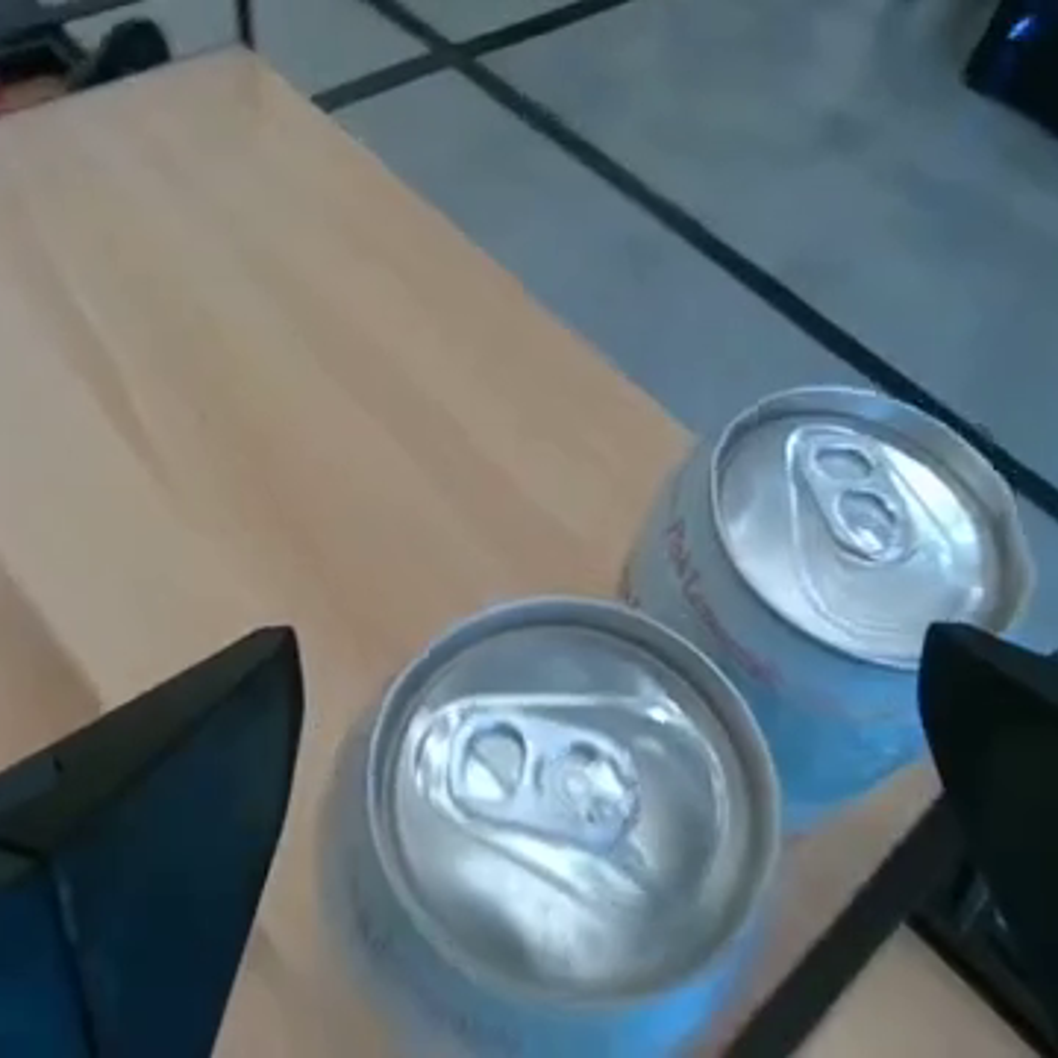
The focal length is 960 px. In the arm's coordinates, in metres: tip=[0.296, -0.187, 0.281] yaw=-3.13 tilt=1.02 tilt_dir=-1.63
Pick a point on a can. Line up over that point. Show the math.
Can: pixel (553, 806)
Spot straight below the gripper: (587, 751)
Gap right in the image ≈ -0.004 m
Gap up in the image ≈ -0.007 m
Image right, in the arm's axes = (cos(yaw), sin(yaw)) = (cos(-3.13), sin(-3.13)) = (-1.000, -0.012)
Image up, in the arm's axes = (-sin(yaw), cos(yaw)) = (0.012, -1.000)
Move = gap right × image right + gap up × image up = -0.004 × (-1.000, -0.012) + (-0.007) × (0.012, -1.000) = (0.004, 0.007) m
Target = tip + move = (0.296, -0.187) + (0.004, 0.007) = (0.300, -0.180) m
Length of the move = √(0.004² + 0.007²) = 0.008 m
Lined up to begin with (within 0.02 m)? 0.008 < 0.02, so yes
